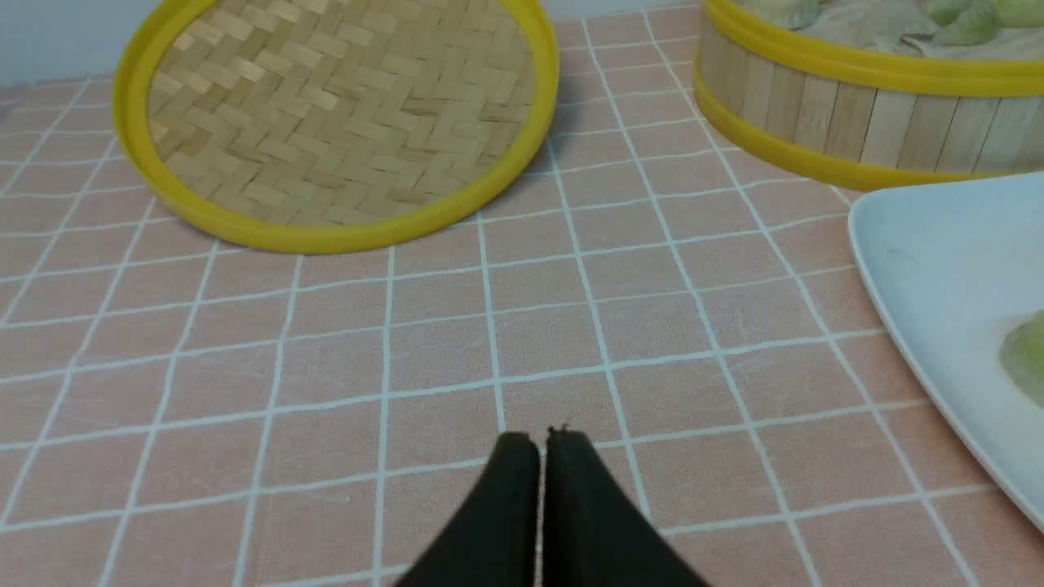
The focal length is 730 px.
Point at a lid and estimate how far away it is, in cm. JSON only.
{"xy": [334, 121], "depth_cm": 45.6}
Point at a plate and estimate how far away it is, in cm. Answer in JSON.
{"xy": [937, 260], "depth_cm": 34.1}
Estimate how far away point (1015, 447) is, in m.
0.267
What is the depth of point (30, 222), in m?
0.429
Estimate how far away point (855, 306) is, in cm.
33.2
